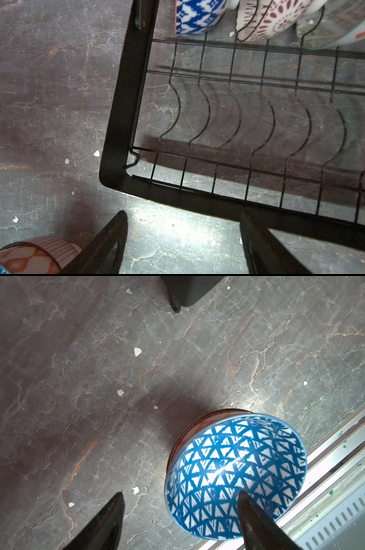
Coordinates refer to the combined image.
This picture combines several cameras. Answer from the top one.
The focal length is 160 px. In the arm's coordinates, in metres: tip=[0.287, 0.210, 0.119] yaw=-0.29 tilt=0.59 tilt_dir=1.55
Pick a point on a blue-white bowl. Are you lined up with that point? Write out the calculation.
Blue-white bowl: at (199, 14)
Spot straight below the gripper: (194, 182)
Gap right in the image ≈ 0.012 m
Gap up in the image ≈ 0.151 m
Image right, in the arm's axes = (cos(yaw), sin(yaw)) = (cos(-0.29), sin(-0.29)) = (0.958, -0.286)
Image up, in the arm's axes = (-sin(yaw), cos(yaw)) = (0.286, 0.958)
Move = gap right × image right + gap up × image up = 0.012 × (0.958, -0.286) + 0.151 × (0.286, 0.958) = (0.055, 0.141) m
Goal = tip + move = (0.287, 0.210) + (0.055, 0.141) = (0.342, 0.351) m
Length of the move = √(0.055² + 0.141²) = 0.151 m
Lined up (within 0.02 m)? 0.151 ≥ 0.02, so no
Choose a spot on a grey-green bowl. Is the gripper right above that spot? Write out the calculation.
Grey-green bowl: at (346, 23)
Spot straight below the gripper: (194, 182)
Gap right in the image ≈ 0.162 m
Gap up in the image ≈ 0.161 m
Image right, in the arm's axes = (cos(yaw), sin(yaw)) = (cos(-0.29), sin(-0.29)) = (0.958, -0.286)
Image up, in the arm's axes = (-sin(yaw), cos(yaw)) = (0.286, 0.958)
Move = gap right × image right + gap up × image up = 0.162 × (0.958, -0.286) + 0.161 × (0.286, 0.958) = (0.201, 0.108) m
Goal = tip + move = (0.287, 0.210) + (0.201, 0.108) = (0.488, 0.318) m
Length of the move = √(0.201² + 0.108²) = 0.228 m
Lined up (within 0.02 m)? 0.228 ≥ 0.02, so no
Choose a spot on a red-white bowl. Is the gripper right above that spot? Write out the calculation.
Red-white bowl: at (272, 18)
Spot straight below the gripper: (194, 182)
Gap right in the image ≈ 0.071 m
Gap up in the image ≈ 0.138 m
Image right, in the arm's axes = (cos(yaw), sin(yaw)) = (cos(-0.29), sin(-0.29)) = (0.958, -0.286)
Image up, in the arm's axes = (-sin(yaw), cos(yaw)) = (0.286, 0.958)
Move = gap right × image right + gap up × image up = 0.071 × (0.958, -0.286) + 0.138 × (0.286, 0.958) = (0.107, 0.112) m
Goal = tip + move = (0.287, 0.210) + (0.107, 0.112) = (0.394, 0.322) m
Length of the move = √(0.107² + 0.112²) = 0.155 m
Lined up (within 0.02 m)? 0.155 ≥ 0.02, so no
